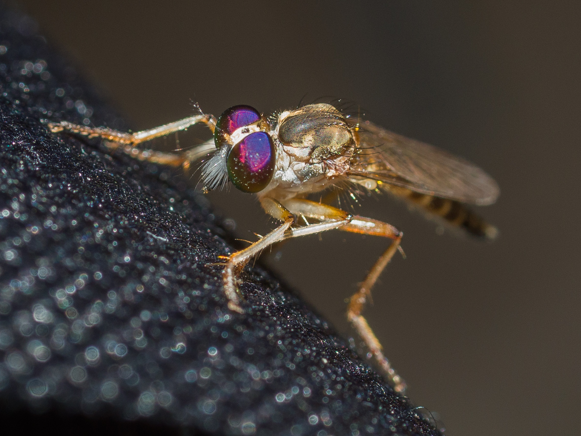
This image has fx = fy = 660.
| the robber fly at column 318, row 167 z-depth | 0.6 inches |
